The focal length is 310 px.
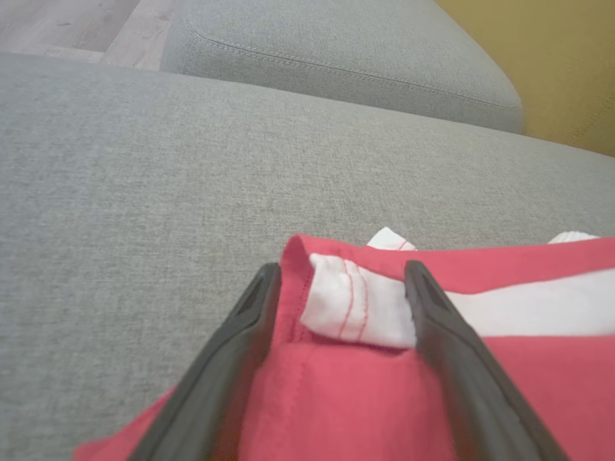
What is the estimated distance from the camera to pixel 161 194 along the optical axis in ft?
0.483

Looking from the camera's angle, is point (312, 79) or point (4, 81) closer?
point (4, 81)

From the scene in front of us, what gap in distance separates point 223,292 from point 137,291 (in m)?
0.029

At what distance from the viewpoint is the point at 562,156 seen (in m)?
0.283

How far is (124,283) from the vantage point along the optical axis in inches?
4.59

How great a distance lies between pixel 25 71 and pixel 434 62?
45.0 centimetres

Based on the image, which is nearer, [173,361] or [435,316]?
[435,316]

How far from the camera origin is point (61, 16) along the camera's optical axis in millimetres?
1004

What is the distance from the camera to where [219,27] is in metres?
0.380

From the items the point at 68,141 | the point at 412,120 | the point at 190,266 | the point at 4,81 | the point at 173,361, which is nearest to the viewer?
the point at 173,361

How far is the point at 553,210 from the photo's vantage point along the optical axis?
20.0 centimetres

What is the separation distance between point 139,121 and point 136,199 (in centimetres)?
6.6

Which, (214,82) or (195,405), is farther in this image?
(214,82)

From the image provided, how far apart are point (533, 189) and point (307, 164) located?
0.170 meters

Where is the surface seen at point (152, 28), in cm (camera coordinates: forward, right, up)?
(107.5, -50.1, 65.8)

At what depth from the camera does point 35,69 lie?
0.208m

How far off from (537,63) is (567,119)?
12.4 cm

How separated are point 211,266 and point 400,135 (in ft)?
0.572

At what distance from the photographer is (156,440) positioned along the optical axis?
56 mm

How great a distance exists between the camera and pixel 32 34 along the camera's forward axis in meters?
0.910

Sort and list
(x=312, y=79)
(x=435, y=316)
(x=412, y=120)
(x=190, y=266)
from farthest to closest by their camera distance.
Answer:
(x=312, y=79) → (x=412, y=120) → (x=190, y=266) → (x=435, y=316)

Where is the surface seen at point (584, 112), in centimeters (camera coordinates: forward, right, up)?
(44.5, 43.5, 18.8)

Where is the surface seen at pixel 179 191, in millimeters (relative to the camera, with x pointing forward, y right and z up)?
(150, -58, 18)
